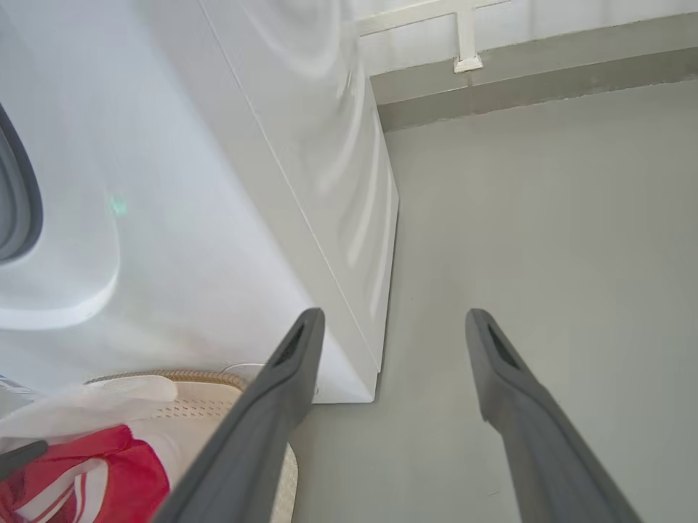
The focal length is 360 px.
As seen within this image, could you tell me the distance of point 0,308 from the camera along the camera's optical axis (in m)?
0.400

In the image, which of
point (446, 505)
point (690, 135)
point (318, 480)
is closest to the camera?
point (446, 505)

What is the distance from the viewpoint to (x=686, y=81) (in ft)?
2.145

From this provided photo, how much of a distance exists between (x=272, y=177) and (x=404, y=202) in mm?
472

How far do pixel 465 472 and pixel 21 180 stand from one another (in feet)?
1.468

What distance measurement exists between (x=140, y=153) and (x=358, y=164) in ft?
0.881

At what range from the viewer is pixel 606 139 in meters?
0.617

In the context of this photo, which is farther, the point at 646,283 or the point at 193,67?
the point at 646,283

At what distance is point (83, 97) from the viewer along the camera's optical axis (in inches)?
7.07

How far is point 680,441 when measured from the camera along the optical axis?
0.303 metres

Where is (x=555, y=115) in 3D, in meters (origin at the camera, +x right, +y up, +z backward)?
(0.437, 0.310, -0.715)

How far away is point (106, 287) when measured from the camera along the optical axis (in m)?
0.326

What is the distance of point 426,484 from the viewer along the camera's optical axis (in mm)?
359

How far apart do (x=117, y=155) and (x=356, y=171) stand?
0.256 metres

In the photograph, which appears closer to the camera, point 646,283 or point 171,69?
point 171,69

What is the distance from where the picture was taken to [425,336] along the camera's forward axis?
1.551ft

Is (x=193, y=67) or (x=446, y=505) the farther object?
(x=446, y=505)

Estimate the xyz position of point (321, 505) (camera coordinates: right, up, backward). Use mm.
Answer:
(-30, -261, -382)

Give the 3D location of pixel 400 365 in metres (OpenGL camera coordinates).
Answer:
(0.067, -0.135, -0.459)

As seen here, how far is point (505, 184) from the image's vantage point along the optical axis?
2.044 ft

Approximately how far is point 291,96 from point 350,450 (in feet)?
1.218

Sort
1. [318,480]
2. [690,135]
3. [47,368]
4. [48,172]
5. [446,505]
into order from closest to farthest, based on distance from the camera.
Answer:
1. [48,172]
2. [446,505]
3. [318,480]
4. [47,368]
5. [690,135]

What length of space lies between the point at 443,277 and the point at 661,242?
30.1 cm
